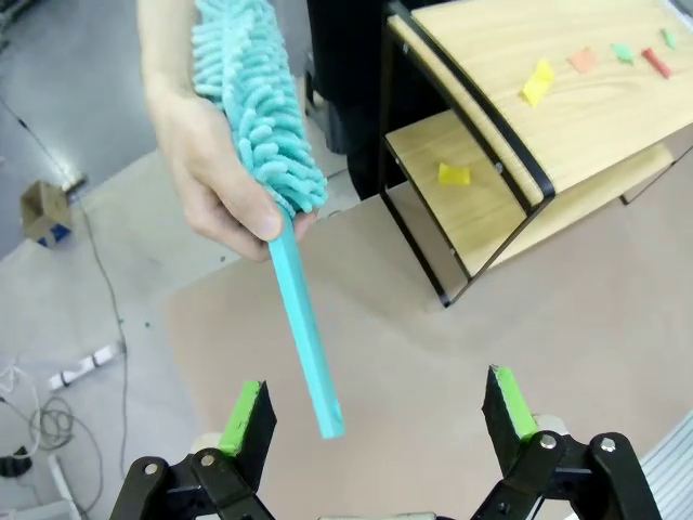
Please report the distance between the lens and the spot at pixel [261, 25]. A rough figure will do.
Roughly 26 centimetres.
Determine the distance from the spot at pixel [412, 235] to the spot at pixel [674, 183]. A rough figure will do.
Looks like 58 centimetres.
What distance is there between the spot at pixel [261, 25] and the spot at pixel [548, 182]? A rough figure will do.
It comes to 24 centimetres.
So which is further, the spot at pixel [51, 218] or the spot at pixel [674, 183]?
Farther: the spot at pixel [51, 218]
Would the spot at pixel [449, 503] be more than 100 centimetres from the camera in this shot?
no
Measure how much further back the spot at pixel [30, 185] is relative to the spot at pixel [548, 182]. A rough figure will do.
Looks like 126 centimetres.
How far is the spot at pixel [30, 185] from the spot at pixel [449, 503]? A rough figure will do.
I get 214 centimetres.
